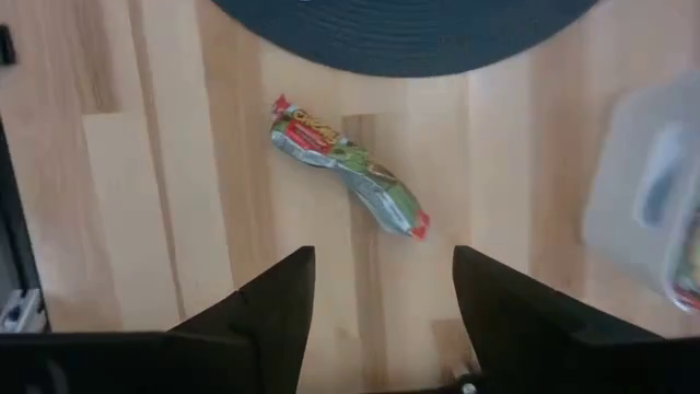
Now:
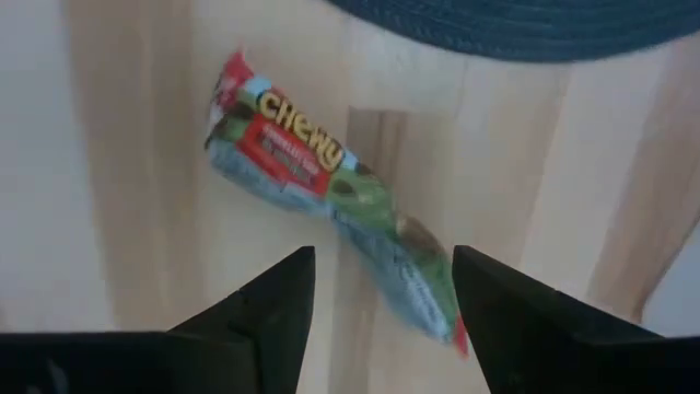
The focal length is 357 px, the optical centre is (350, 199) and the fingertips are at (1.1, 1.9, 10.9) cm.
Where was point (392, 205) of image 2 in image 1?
[364, 157]
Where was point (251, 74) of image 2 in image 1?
[288, 105]
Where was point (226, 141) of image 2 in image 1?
[279, 131]
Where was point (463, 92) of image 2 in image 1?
[405, 98]
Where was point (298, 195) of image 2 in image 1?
[314, 155]
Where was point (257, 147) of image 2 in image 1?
[294, 134]
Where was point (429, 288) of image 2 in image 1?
[396, 205]
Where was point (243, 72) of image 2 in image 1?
[285, 104]
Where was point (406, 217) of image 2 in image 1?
[374, 164]
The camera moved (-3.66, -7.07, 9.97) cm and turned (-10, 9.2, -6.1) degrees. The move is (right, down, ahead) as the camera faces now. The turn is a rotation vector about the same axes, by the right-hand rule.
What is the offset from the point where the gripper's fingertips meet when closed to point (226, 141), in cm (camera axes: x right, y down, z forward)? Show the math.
Same point in image 1: (279, 131)
Lens distortion: small
Corrected for the turn = (279, 131) rotated by (10, -9.2, 6.1) degrees = (223, 47)
Parallax in y = 47 - 141 = -94 px
Pixels from centre = 47 - 199 = -152 px
Depth = (focal length * move down - pixels from centre * move ahead) / parallax = (357 * (-7.07) - (-152) * 9.97) / (-94) = (-2523.99 - (-1515.44)) / (-94) = -1008.55 / (-94) = 10.7 cm
Right of the camera = (x - centre x) * depth / focal length = (226 - 350) * 10.7 / 357 = -3.7 cm
Down from the camera = (y - centre y) * depth / focal length = (141 - 199) * 10.7 / 357 = -1.7 cm
Offset = (right, down, depth) - fingertips = (-3.7, -1.7, 10.7) - (1.1, 1.9, 10.9) = (-4.8, -3.6, -0.2) cm
Between the fingers? no
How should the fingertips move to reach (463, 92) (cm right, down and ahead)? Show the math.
Same point in image 1: (405, 98)
Lens distortion: small
Corrected for the turn = (405, 98) rotated by (10, -9.2, 6.1) degrees = (363, 32)
Parallax in x = 363 - 463 = -100 px
Pixels from centre = 363 - 350 = 13 px
Depth = (focal length * move right - pixels from centre * move ahead) / parallax = (357 * (-3.66) - 13 * 9.97) / (-100) = (-1306.62 - 129.61) / (-100) = -1436.23 / (-100) = 14.4 cm
Right of the camera = (x - centre x) * depth / focal length = (463 - 350) * 14.4 / 357 = 4.6 cm
Down from the camera = (y - centre y) * depth / focal length = (92 - 199) * 14.4 / 357 = -4.3 cm
Offset = (right, down, depth) - fingertips = (4.6, -4.3, 14.4) - (1.1, 1.9, 10.9) = (3.5, -6.2, 3.5) cm
Between the fingers? no
